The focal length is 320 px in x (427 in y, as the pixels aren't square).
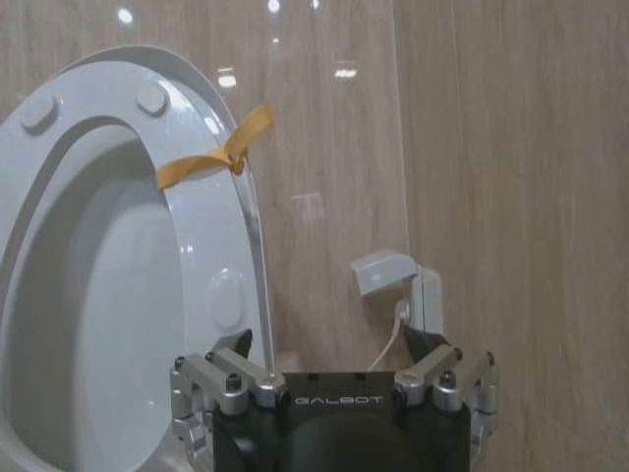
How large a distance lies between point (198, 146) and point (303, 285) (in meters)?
0.371

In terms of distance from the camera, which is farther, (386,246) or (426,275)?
(386,246)

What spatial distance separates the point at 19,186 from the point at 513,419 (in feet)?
1.990

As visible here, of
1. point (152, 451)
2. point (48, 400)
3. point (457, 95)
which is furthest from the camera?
point (457, 95)

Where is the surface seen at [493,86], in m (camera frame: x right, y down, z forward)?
(0.215, -0.145, 0.386)

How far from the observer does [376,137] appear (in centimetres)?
68.7

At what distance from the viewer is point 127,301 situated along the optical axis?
1.281 feet

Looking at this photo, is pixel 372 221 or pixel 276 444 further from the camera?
pixel 372 221

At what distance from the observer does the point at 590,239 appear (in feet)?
0.902

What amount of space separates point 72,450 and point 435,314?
52.8cm

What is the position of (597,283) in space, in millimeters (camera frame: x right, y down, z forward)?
(240, 26, 272)

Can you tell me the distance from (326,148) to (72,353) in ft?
1.646

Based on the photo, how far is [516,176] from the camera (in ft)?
1.179

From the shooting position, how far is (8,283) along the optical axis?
1.071 feet

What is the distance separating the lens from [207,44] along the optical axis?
0.667 metres

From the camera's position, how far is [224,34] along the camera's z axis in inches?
26.41

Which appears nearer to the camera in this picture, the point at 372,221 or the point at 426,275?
the point at 426,275

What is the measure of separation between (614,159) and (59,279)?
558mm

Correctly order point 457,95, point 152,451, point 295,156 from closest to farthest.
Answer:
point 152,451, point 457,95, point 295,156

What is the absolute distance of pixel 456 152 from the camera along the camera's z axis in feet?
1.592

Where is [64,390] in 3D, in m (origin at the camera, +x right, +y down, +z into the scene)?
(-0.300, 0.130, 0.373)

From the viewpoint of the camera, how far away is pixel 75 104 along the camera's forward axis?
347 millimetres

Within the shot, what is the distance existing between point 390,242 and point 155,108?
487 mm
